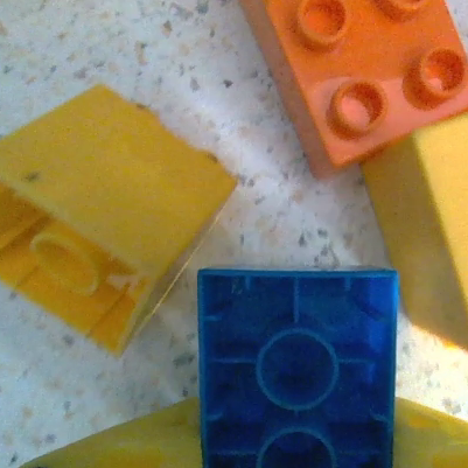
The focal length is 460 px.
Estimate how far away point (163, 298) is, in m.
0.097
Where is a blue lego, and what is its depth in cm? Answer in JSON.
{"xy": [297, 344], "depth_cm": 6.9}
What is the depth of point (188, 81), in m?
0.096
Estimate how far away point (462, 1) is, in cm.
10.2
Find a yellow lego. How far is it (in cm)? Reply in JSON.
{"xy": [97, 204], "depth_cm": 6.8}
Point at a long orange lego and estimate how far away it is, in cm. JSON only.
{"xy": [364, 51], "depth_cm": 7.9}
